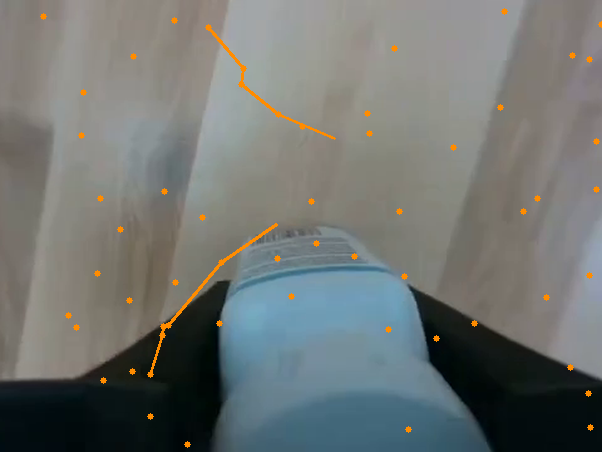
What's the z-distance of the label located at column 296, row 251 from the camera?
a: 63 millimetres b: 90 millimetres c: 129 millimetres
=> b
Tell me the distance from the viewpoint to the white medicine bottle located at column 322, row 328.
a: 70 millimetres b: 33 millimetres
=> a
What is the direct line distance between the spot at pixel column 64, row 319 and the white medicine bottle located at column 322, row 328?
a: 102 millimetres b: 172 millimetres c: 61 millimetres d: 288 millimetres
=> a
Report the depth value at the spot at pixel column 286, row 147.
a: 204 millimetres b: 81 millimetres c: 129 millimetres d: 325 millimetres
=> c
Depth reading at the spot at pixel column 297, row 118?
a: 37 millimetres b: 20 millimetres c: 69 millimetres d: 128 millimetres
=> d
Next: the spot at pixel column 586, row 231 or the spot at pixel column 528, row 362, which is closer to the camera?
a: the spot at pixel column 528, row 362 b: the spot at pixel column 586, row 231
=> a
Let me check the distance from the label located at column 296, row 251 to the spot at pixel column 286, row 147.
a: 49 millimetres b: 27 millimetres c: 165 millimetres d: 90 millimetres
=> a
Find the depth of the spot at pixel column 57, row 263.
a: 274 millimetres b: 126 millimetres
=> b
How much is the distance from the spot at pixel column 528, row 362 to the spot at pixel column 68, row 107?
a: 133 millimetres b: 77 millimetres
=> a
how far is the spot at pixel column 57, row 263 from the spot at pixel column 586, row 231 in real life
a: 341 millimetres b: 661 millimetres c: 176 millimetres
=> c
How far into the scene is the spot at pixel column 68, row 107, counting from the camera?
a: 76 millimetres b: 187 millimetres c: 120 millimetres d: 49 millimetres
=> c
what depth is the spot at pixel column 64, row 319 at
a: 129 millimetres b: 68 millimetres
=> a
